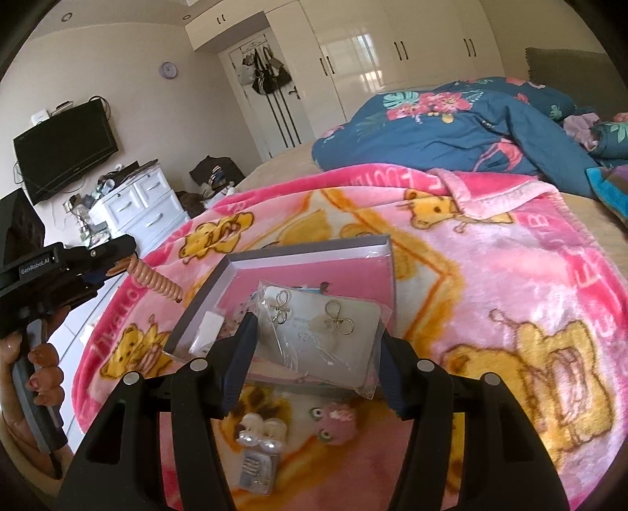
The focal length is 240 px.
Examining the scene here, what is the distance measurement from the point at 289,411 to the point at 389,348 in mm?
179

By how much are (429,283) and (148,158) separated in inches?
83.47

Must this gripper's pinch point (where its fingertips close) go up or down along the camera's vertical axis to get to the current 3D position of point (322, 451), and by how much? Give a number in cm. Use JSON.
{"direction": "down", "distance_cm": 13.6}

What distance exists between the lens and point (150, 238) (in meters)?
1.248

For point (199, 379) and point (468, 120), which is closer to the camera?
point (199, 379)

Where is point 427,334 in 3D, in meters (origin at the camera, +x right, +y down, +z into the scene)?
(0.126, 0.083, 0.234)

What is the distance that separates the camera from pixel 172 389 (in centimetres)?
6.0

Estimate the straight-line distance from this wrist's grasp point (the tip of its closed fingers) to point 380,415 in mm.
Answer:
136

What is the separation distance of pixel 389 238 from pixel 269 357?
266 millimetres

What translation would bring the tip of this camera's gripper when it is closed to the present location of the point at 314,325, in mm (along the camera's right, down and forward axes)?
(0, -5, -18)

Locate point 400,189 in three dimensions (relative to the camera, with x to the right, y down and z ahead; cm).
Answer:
(18.3, -14.3, 46.4)

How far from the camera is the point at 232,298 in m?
0.391

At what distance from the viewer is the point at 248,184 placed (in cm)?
109.5

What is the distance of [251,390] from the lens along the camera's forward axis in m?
0.244

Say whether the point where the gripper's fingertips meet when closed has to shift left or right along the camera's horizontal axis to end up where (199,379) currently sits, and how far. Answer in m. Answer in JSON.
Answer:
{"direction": "left", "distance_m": 0.039}

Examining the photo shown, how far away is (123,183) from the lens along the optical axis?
1.062 meters

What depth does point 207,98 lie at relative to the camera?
2172mm

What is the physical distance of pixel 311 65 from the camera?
75.40 inches

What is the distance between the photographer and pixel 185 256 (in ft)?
1.866

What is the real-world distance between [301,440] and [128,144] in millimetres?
2100

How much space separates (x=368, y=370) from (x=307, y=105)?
2736 mm

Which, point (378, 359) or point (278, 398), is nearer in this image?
point (378, 359)

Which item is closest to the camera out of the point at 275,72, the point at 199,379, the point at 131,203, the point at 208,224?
the point at 199,379

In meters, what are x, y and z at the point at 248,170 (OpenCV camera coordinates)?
(-0.842, -1.163, 2.972)

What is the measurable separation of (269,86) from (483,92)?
9.921 feet

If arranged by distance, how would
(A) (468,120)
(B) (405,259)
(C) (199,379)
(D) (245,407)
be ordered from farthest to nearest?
(A) (468,120) > (B) (405,259) > (D) (245,407) > (C) (199,379)
